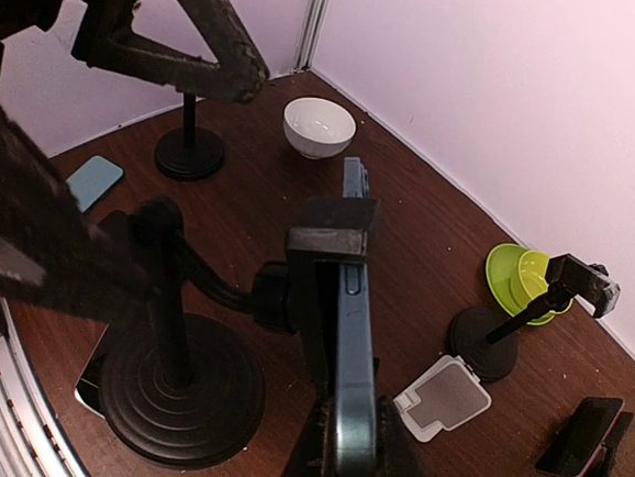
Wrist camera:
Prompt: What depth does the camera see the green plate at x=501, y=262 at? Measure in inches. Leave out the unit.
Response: 22.5

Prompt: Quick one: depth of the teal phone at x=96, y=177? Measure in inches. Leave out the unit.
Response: 18.0

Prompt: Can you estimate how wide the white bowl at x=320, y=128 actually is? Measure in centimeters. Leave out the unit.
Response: 11.6

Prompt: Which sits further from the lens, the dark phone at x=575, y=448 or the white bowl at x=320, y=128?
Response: white bowl

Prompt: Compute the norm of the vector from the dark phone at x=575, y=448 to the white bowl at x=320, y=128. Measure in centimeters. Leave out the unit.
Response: 61.6

